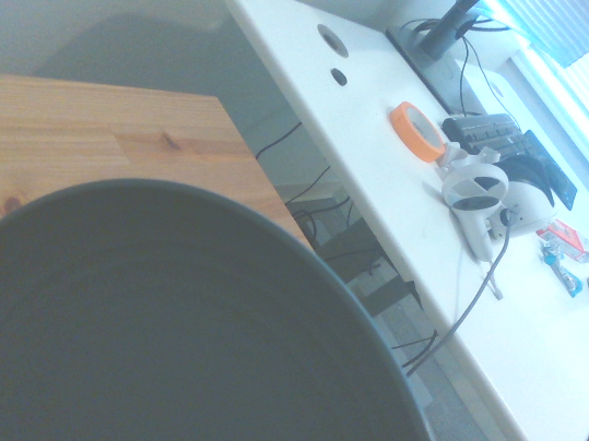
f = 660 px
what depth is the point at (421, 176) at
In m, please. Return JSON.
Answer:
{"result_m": 1.039}
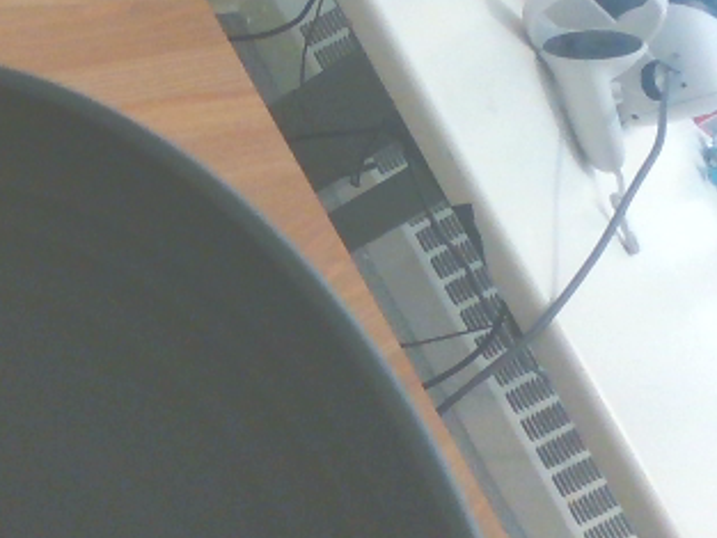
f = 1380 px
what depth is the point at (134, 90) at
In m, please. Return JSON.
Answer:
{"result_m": 0.546}
